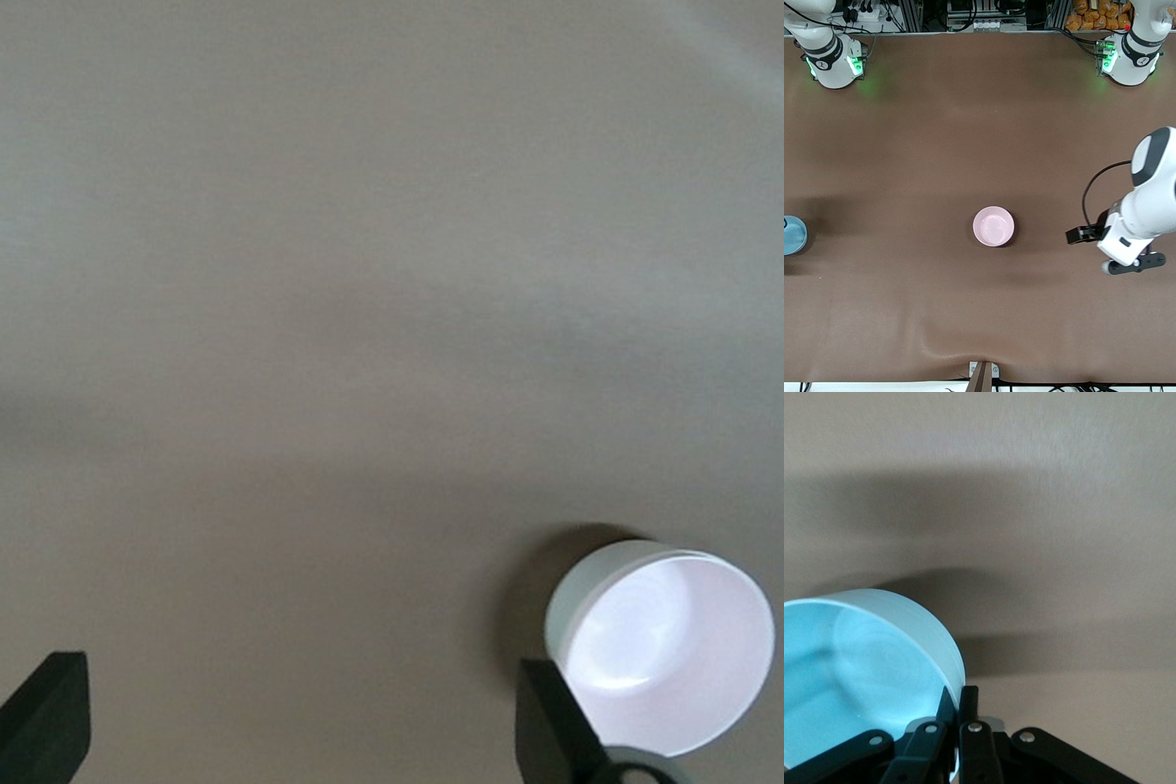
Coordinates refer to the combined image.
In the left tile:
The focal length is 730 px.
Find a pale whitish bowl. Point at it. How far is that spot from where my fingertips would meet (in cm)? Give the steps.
Where the fingertips would meet: at (303, 699), depth ≈ 16.4 cm
Pale whitish bowl: at (664, 642), depth ≈ 40.5 cm
Ahead = object depth − fingertip depth = 40.5 − 16.4 = 24.1 cm
Right of the fingertips ≈ 18.7 cm
Down from the fingertips ≈ 6.0 cm
Straight-line distance = √(ahead² + right² + down²) = √(24.1² + 18.7² + 6.0²) = 31.1 cm
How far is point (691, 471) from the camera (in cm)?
40.6
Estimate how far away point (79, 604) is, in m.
0.369
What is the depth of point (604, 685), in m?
0.399
